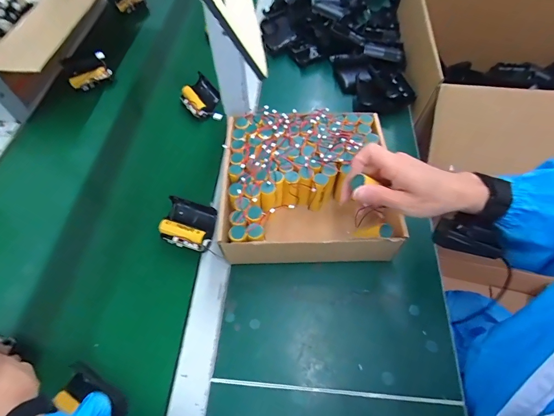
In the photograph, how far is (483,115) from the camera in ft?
1.820

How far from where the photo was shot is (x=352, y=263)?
463mm

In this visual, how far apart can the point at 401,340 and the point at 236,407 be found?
0.710 feet

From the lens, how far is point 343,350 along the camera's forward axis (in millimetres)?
410

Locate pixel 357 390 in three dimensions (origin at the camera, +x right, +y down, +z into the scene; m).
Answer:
(0.096, 0.216, 0.387)

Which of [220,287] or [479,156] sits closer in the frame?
[220,287]

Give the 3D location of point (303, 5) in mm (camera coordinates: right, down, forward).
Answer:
(63, -482, 780)

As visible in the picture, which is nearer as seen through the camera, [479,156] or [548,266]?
[548,266]

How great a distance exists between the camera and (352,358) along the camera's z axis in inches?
15.97

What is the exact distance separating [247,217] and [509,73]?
0.813 meters

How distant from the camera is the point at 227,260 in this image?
1.520 ft

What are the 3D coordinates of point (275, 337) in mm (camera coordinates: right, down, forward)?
(-1, 166, 420)

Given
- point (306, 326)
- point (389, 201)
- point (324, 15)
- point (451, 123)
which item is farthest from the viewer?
point (324, 15)

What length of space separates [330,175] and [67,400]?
41.3 centimetres

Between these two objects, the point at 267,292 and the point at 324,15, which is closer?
the point at 267,292

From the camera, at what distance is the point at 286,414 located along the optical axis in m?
0.377

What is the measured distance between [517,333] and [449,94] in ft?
1.203

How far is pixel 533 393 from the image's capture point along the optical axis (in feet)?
0.786

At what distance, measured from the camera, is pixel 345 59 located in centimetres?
66.7

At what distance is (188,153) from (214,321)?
35.0 centimetres

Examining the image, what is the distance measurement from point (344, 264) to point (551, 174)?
252 mm

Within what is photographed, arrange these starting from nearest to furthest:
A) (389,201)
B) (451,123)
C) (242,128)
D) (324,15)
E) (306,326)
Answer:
(389,201) → (306,326) → (242,128) → (451,123) → (324,15)

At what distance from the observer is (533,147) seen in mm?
590
